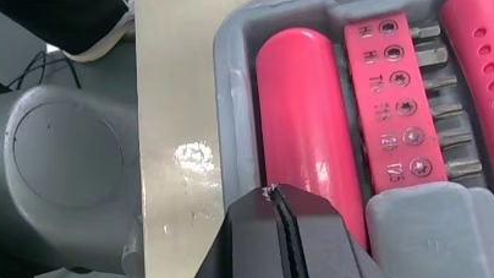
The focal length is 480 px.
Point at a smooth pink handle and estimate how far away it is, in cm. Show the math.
Pixel: (302, 124)
Edge pixels: (264, 149), (348, 133)
Size in the image = √((348 − 264)² + (149 − 133)²) = 86 px
Actual size ≈ 2.1 cm
Distance from the camera = focal length × actual size ÷ size in the image = 480 × 2.1 ÷ 86 = 11.7 cm
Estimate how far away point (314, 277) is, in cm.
6.4
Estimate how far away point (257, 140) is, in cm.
12.2
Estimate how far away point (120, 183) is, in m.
0.245
